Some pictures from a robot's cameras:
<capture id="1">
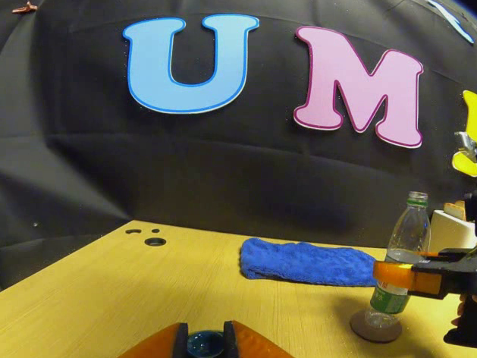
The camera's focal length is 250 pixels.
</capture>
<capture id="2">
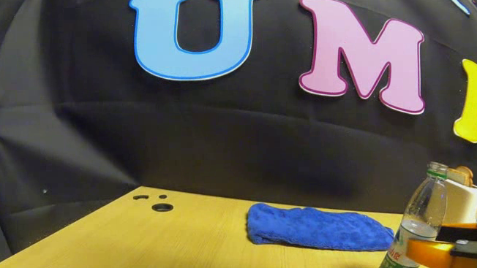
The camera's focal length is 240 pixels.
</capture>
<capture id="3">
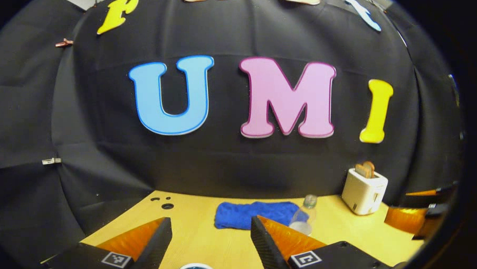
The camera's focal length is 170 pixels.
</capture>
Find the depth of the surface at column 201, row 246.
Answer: roughly 39 centimetres
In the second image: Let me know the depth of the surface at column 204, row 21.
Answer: roughly 50 centimetres
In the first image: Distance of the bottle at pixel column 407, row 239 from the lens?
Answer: roughly 24 centimetres
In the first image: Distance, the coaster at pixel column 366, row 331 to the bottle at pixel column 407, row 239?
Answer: roughly 17 centimetres
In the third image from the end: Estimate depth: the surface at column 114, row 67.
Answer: roughly 51 centimetres
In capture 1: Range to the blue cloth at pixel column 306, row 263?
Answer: roughly 46 centimetres
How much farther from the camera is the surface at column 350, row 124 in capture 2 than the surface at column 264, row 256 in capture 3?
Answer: 43 centimetres
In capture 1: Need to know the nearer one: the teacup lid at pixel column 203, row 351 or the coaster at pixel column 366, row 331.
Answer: the teacup lid
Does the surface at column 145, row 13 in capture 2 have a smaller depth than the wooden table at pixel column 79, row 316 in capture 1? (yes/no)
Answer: no
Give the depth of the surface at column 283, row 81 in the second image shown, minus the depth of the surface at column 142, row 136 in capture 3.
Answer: -8 centimetres
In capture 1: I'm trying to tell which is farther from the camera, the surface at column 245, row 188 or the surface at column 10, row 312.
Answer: the surface at column 245, row 188
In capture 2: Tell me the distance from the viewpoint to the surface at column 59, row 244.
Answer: roughly 28 centimetres
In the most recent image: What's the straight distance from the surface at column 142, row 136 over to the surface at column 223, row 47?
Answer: roughly 50 centimetres
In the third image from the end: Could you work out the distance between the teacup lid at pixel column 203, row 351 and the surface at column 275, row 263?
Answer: roughly 37 centimetres
